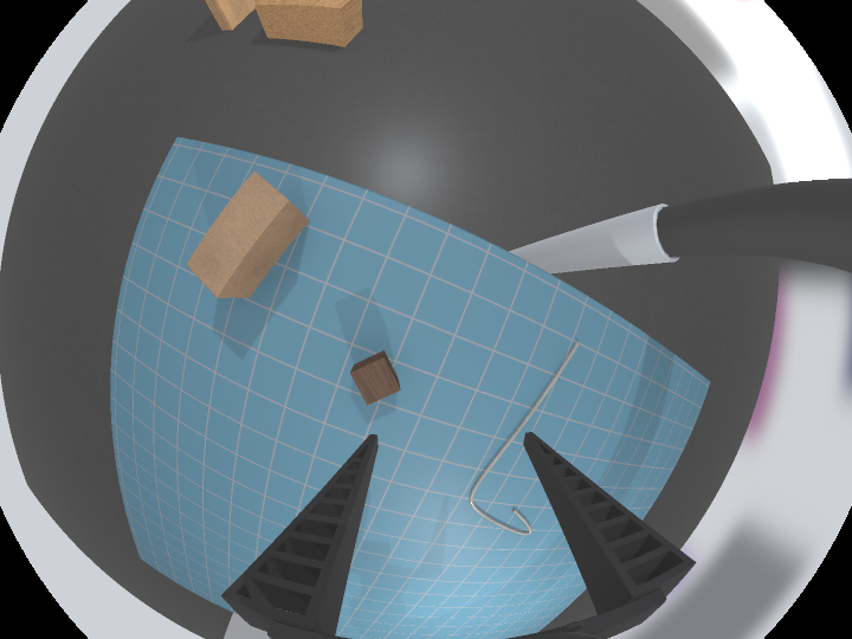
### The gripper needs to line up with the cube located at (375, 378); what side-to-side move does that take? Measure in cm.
6.1 cm to the left

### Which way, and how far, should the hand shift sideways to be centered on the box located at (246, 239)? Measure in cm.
16.0 cm to the left

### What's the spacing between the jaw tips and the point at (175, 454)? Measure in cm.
39.1 cm

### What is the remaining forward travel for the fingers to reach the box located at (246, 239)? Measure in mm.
62 mm

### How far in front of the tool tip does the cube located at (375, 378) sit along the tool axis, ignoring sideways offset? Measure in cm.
10.2 cm

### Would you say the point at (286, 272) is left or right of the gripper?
left

